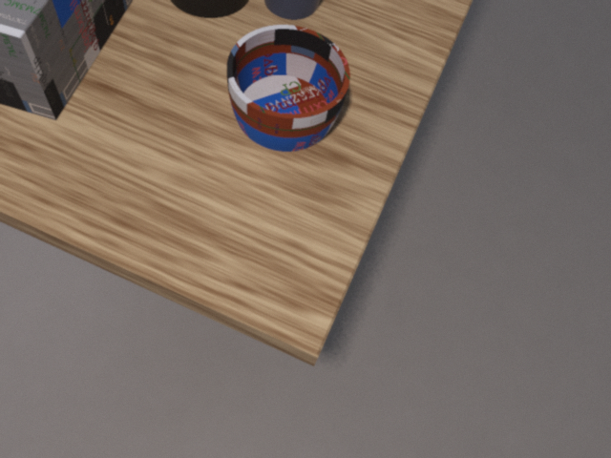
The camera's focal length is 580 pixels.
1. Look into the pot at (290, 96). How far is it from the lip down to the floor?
52 mm
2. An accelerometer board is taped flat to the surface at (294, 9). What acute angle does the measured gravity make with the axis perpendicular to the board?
84°
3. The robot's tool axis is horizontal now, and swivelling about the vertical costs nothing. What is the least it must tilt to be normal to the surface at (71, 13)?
0°
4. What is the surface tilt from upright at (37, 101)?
0°
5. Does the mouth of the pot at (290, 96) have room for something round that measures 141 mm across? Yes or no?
No
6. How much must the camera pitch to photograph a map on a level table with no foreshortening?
29°
